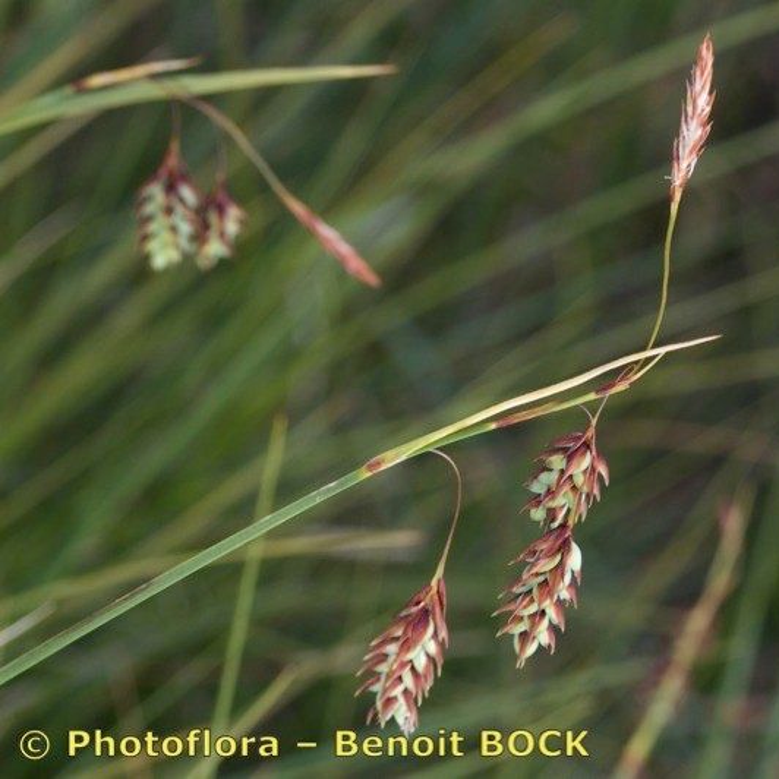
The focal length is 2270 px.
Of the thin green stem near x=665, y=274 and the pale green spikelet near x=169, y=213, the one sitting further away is the pale green spikelet.
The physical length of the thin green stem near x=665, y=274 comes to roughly 0.5 in.
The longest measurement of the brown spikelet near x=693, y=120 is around 0.6 in.
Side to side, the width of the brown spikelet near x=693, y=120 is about 0.1 in.
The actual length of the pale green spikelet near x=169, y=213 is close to 0.5 in.
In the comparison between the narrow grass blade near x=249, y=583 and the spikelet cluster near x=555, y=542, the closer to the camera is the spikelet cluster.
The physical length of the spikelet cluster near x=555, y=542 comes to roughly 0.9 in.
